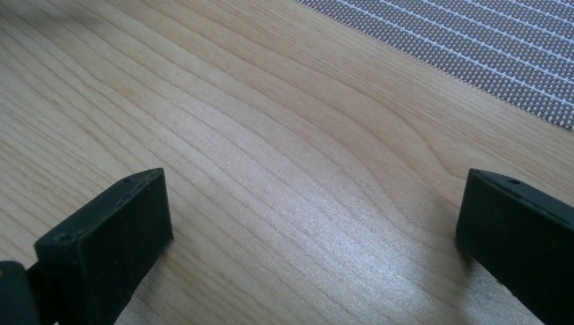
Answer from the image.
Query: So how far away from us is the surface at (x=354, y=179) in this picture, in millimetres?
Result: 104 millimetres
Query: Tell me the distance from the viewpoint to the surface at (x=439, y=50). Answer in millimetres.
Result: 131 millimetres
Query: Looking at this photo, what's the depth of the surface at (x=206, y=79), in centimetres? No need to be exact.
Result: 12 centimetres
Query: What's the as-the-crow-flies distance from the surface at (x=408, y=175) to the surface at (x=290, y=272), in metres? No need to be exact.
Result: 0.05 metres
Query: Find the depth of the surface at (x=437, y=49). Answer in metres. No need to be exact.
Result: 0.13 metres
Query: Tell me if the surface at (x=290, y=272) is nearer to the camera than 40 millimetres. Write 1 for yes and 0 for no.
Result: 0
